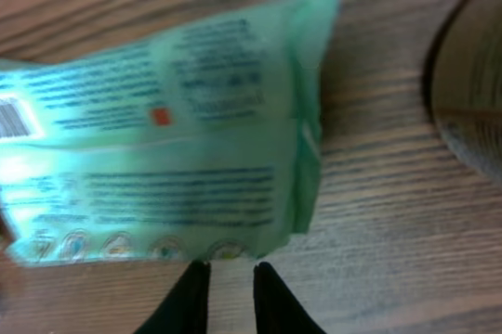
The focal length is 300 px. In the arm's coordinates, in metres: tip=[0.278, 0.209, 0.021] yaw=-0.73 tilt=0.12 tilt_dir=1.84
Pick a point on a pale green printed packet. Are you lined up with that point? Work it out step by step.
Pale green printed packet: at (145, 142)
Going straight down, the gripper lands at: (242, 227)
Offset right in the image ≈ -0.028 m
Offset up in the image ≈ 0.040 m
Image right, in the arm's axes = (cos(yaw), sin(yaw)) = (cos(-0.73), sin(-0.73)) = (0.745, -0.667)
Image up, in the arm's axes = (-sin(yaw), cos(yaw)) = (0.667, 0.745)
Move = offset right · image right + offset up · image up = -0.028 · (0.745, -0.667) + 0.040 · (0.667, 0.745) = (0.006, 0.048) m
Target = tip + move = (0.278, 0.209) + (0.006, 0.048) = (0.284, 0.257) m
Distance to move = √(0.006² + 0.048²) = 0.048 m
Lined up (within 0.02 m)? 0.048 ≥ 0.02, so no
